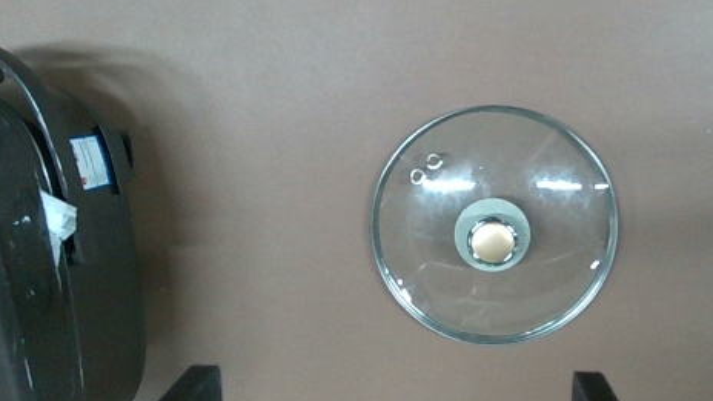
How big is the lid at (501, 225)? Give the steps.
True size ~ 23.9 cm
Edges: (372, 225), (616, 225)
Size in pixels = 616 - 372 = 244 px
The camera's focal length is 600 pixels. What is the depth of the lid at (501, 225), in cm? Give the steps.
Depth = focal length * true size / size in pixels = 600 * 23.9 / 244 = 58.8 cm
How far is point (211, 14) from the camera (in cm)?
57.4
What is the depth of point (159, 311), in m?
0.621
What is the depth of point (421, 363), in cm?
61.3
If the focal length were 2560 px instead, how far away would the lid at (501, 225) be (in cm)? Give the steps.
Depth = focal length * true size / size in pixels = 2560 * 23.9 / 244 = 250.8 cm
